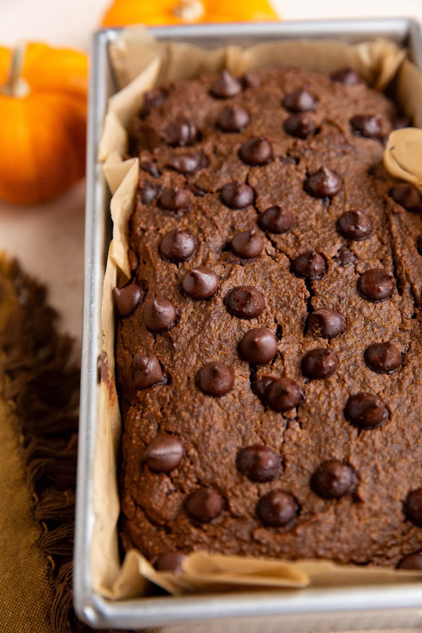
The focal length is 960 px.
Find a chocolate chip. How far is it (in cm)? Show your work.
Pixel: (334, 480)
Edges: (311, 482), (357, 477)
Size in the image = √((357 - 311)² + (482 - 477)²) = 46 px
Actual size ≈ 1.1 cm
Depth = focal length × actual size / size in the image = 960 × 1.1 / 46 = 23.0 cm
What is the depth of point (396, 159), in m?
0.27
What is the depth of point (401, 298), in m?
0.25
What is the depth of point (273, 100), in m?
0.29
